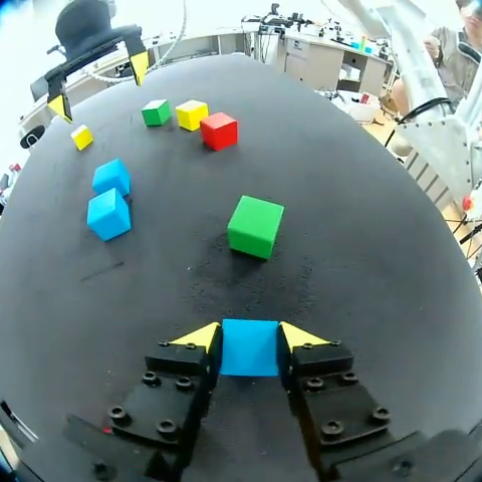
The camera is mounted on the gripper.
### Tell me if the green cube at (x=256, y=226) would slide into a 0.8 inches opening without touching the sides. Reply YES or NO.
NO

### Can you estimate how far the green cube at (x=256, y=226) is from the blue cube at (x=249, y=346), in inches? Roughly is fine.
About 3 inches

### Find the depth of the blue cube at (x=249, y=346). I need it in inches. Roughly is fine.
About 4 inches

